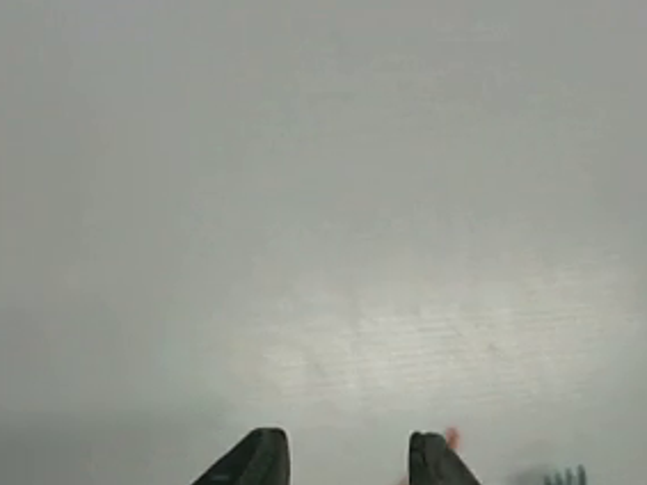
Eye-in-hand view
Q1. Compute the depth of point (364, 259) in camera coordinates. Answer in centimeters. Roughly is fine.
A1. The depth is 34 cm.

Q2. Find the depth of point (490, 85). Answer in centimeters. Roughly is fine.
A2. Depth: 36 cm.

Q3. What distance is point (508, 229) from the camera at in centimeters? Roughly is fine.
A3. That's 35 cm.

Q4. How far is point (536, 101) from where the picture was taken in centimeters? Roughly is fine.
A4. Maybe 36 cm.

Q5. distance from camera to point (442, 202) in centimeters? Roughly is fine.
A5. 35 cm from the camera.

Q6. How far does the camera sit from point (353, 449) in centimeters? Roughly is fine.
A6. Its depth is about 33 cm.

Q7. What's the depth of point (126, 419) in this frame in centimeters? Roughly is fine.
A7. Looks like 31 cm.

